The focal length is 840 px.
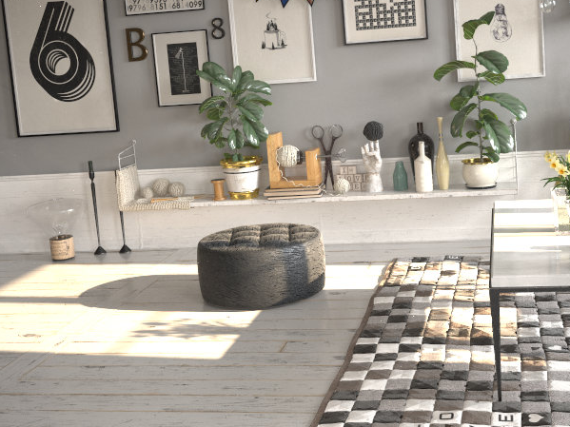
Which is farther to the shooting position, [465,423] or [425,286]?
[425,286]

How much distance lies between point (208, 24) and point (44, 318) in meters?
2.33

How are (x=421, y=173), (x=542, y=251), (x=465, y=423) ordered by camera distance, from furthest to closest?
1. (x=421, y=173)
2. (x=542, y=251)
3. (x=465, y=423)

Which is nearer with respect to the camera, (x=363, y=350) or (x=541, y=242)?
(x=541, y=242)

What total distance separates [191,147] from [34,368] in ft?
7.98

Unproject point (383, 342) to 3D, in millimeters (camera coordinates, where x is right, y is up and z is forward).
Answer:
(456, -592, 3896)

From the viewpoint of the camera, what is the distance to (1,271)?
240 inches

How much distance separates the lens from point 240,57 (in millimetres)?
5910

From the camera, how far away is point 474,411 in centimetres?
310

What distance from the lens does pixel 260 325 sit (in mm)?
4387

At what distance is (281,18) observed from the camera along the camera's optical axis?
5778mm

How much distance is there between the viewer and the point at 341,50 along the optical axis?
575 centimetres

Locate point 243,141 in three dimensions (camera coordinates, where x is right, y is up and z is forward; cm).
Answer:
(-28, 49, 565)

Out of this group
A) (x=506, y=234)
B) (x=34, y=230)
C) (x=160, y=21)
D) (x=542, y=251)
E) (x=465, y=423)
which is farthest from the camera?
(x=34, y=230)

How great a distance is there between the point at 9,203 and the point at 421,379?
4208 millimetres

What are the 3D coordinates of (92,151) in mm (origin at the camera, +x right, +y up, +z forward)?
(-1422, 465, 6361)

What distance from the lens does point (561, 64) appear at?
17.7 feet

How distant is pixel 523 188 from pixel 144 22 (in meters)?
2.93

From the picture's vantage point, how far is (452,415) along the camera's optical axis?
3.09m

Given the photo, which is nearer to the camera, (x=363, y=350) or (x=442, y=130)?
(x=363, y=350)

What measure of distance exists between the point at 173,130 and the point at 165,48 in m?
0.60

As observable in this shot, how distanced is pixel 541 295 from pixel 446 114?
1.70 metres

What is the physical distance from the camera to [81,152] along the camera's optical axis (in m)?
6.39
